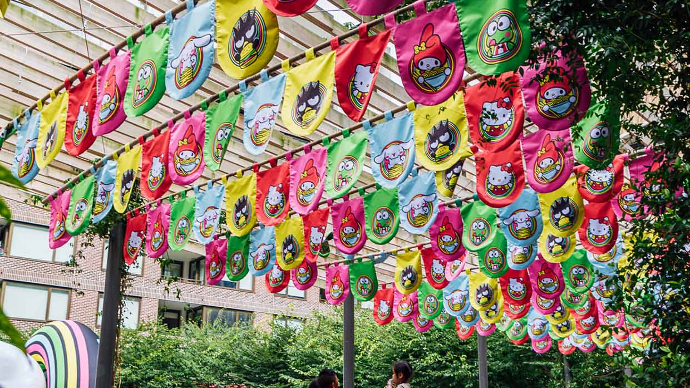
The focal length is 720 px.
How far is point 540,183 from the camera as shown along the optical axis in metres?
7.06

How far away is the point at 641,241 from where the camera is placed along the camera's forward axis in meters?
4.40

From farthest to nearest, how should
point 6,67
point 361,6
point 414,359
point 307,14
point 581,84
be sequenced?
point 414,359 → point 6,67 → point 307,14 → point 581,84 → point 361,6

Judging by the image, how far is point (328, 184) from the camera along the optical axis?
7946 mm

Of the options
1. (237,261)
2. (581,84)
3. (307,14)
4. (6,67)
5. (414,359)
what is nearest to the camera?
(581,84)

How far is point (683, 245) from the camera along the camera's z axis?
4245mm

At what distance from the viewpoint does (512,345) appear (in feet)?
79.7

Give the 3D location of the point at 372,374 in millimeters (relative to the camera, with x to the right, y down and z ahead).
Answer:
(996, 6508, 25694)

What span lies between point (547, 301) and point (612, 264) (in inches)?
275

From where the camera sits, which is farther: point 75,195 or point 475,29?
point 75,195

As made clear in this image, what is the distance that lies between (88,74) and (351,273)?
5.75 metres

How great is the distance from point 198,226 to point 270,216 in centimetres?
121

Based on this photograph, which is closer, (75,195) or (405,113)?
(405,113)

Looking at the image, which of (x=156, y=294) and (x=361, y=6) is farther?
(x=156, y=294)

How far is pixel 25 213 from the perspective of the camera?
83.0ft

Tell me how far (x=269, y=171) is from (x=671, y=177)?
5580 millimetres

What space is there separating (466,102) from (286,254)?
188 inches

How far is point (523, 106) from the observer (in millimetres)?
5918

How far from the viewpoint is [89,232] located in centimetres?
1010

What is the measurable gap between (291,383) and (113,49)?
21.3 meters

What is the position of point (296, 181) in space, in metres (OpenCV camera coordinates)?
(-0.58, -0.15, 8.62)

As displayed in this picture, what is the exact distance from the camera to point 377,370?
25.8 meters

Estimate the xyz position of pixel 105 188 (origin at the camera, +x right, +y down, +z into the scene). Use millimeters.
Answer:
(-2924, -65, 8845)
